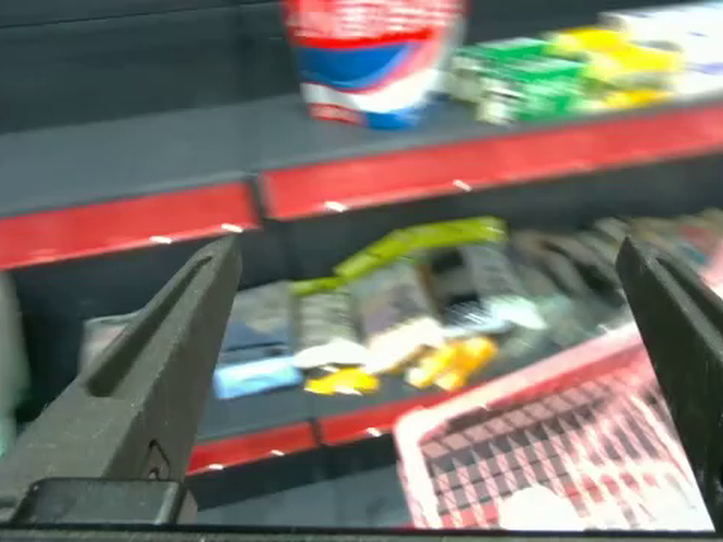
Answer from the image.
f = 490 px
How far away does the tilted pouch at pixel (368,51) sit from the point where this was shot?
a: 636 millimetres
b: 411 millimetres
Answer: b
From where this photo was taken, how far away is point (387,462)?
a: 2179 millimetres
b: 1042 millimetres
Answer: b
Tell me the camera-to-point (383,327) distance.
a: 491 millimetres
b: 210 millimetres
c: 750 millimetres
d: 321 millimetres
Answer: c
